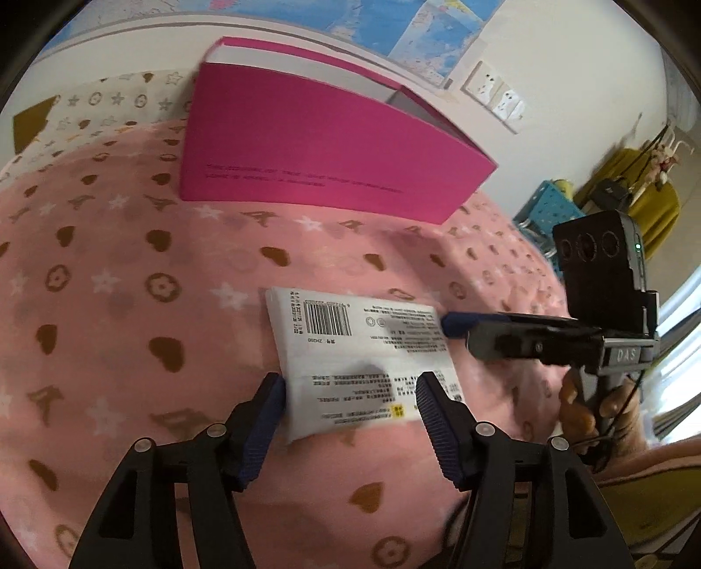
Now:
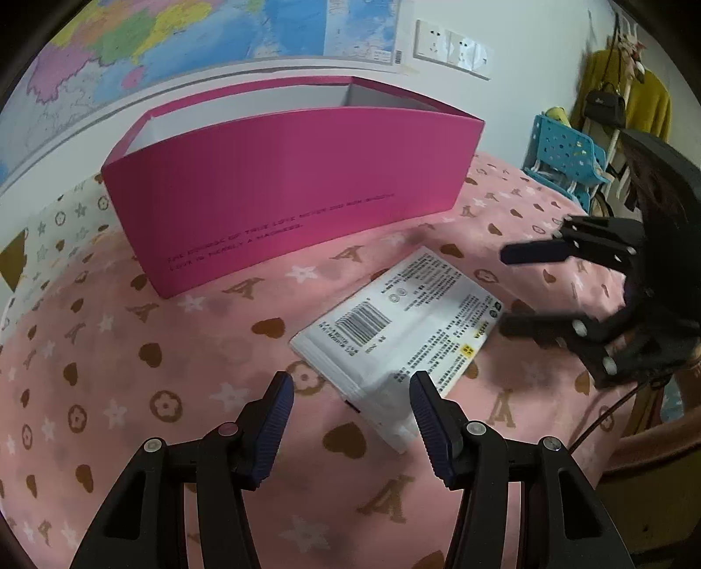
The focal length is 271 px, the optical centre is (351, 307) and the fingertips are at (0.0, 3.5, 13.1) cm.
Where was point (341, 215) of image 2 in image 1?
[357, 191]
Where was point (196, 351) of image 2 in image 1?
[205, 250]
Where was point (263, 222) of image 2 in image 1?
[297, 170]
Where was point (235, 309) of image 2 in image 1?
[249, 230]
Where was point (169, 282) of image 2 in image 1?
[198, 186]
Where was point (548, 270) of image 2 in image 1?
[507, 302]
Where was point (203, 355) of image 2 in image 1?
[210, 255]
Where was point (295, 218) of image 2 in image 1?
[323, 178]
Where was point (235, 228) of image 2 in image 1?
[274, 165]
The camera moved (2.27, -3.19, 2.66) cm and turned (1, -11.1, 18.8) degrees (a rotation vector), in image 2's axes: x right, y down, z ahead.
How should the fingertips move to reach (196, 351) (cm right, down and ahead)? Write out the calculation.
In image 1: (205, 250)
Lens distortion: significant, but it mostly cancels in the depth
Without the rotation = (205, 250) rotated by (-1, 11.1, -18.8) degrees = (258, 297)
Disparity in x = 258 - 196 = 62 px
Pixels from centre = 258 - 351 = -93 px
Depth = (focal length * move right - pixels from centre * move ahead) / disparity = (271 * 2.27 - (-93) * 2.66) / 62 = (615.17 - (-247.38)) / 62 = 862.55 / 62 = 13.9 cm
Right of the camera: about -9.1 cm
Down from the camera: about 2.5 cm
From the fingertips = (right, down, depth) - fingertips = (-9.1, 2.5, 13.9) - (0.0, 3.5, 13.1) = (-9.1, -1.0, 0.8) cm
Between the fingers? no
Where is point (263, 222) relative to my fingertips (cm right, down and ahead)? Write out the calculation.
In image 1: (297, 170)
Lens distortion: too large to triangulate
Depth by eye: about 16.4 cm
Right of the camera: about -5.8 cm
Down from the camera: about -5.6 cm
From the fingertips = (right, down, depth) - fingertips = (-5.8, -5.6, 16.4) - (0.0, 3.5, 13.1) = (-5.8, -9.1, 3.3) cm
Between the fingers? no
